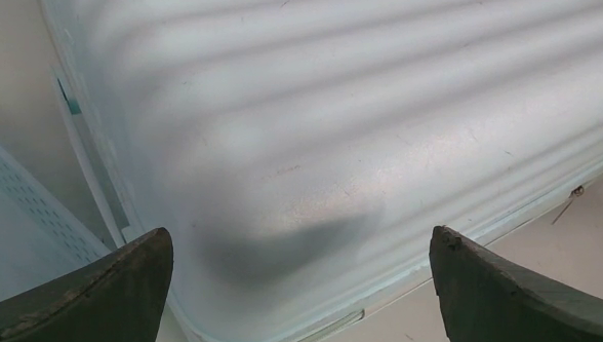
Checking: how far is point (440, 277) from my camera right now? Looks like 5.4in.
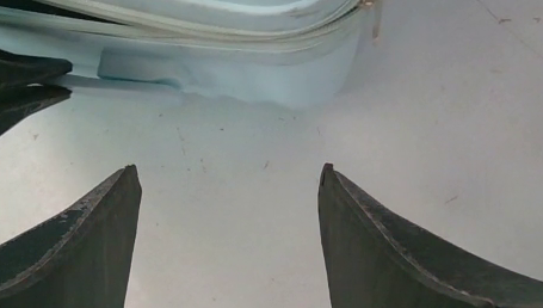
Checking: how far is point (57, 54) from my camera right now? Looks like 10.9in.
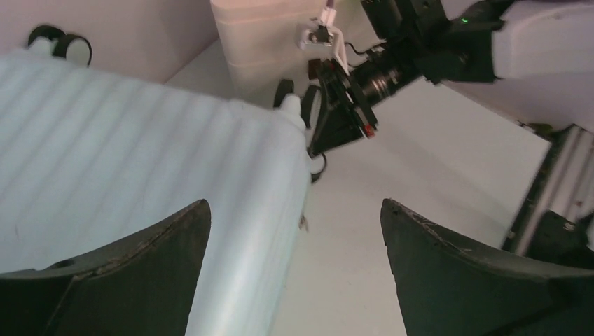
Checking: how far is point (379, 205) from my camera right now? Looks like 20.9in.
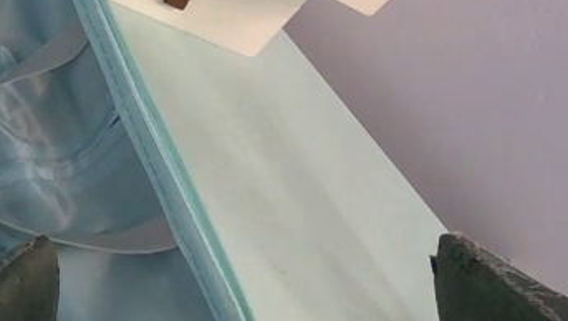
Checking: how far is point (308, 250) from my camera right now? Looks like 25.1in.
